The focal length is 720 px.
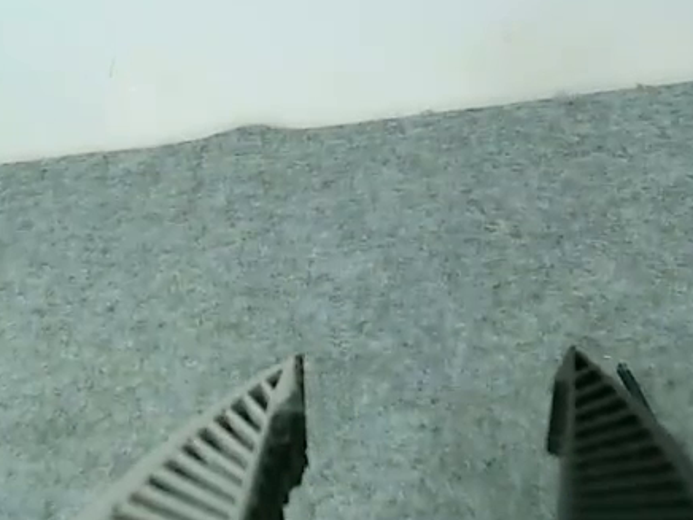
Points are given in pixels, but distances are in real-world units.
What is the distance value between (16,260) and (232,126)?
0.14 metres

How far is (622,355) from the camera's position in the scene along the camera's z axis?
0.30 meters

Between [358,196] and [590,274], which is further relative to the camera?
[358,196]

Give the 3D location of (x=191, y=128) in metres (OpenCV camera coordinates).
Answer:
(-0.094, -0.080, 0.440)

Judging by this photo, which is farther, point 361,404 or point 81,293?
point 81,293

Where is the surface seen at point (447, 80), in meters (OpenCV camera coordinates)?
(0.059, -0.105, 0.415)

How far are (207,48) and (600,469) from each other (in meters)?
0.36

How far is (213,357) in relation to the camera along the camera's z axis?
328 mm

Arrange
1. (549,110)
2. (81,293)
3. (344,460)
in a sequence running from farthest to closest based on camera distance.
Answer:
1. (549,110)
2. (81,293)
3. (344,460)

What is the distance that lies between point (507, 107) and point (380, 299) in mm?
160

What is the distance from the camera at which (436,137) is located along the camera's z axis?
0.41 metres

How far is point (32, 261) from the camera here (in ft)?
1.28

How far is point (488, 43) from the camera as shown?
0.40 meters

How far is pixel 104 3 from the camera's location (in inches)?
15.01

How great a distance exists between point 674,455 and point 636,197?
28.6cm

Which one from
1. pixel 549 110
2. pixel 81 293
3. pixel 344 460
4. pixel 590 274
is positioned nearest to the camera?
pixel 344 460

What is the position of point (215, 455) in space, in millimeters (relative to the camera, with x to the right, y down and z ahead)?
(-18, 27, 100)

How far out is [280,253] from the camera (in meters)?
0.37

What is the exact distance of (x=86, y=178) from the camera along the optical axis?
1.416 feet

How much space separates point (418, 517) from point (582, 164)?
21.0cm

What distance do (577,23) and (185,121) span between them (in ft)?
0.77

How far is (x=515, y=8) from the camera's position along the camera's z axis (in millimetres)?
383

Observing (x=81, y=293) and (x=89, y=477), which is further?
(x=81, y=293)
